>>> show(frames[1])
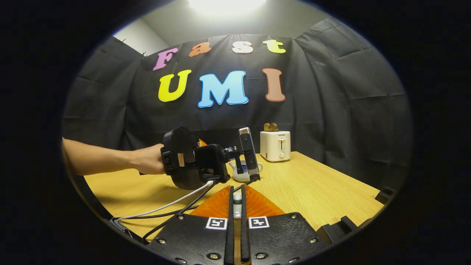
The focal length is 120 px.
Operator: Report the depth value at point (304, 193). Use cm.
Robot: The depth of point (304, 193) is 22.7 cm.
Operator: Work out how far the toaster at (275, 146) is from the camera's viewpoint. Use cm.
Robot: The distance between the lens and the toaster at (275, 146) is 53.5 cm.
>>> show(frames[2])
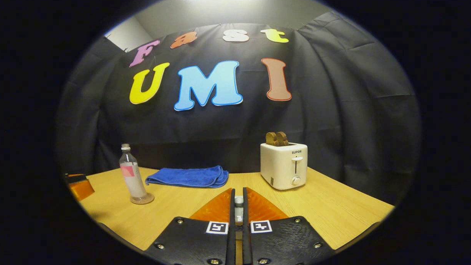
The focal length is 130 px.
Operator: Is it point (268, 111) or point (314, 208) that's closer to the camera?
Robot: Depth-wise, of point (268, 111) and point (314, 208), the nearer is point (314, 208).
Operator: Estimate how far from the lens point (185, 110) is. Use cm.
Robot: The camera is separated from point (185, 110) by 55.8 cm.
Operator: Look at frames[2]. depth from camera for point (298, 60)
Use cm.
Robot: Point (298, 60) lies at roughly 59.7 cm from the camera.
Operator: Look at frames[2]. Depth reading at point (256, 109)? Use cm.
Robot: In camera coordinates, point (256, 109) has a depth of 57.2 cm.
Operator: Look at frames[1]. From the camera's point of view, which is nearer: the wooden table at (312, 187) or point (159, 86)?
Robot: For the wooden table at (312, 187) versus point (159, 86), closer to the camera is the wooden table at (312, 187).
